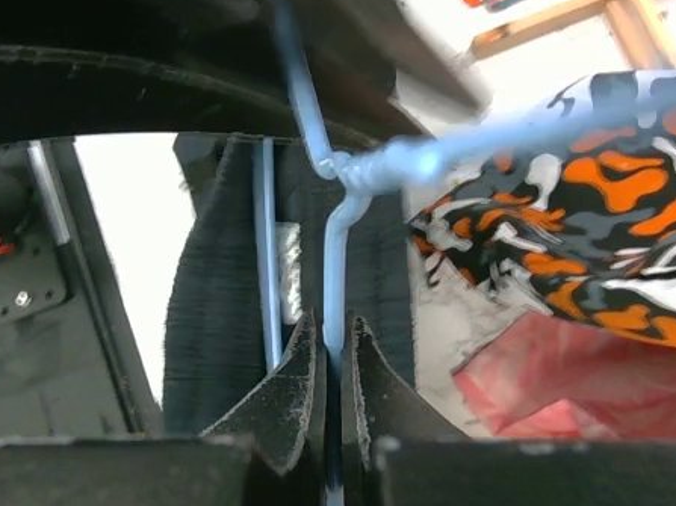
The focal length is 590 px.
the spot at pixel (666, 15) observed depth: 53.7 cm
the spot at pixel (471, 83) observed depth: 13.7 cm
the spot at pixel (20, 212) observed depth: 50.1 cm
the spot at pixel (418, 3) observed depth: 54.4 cm
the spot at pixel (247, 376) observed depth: 22.0 cm
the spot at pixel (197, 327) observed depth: 21.4 cm
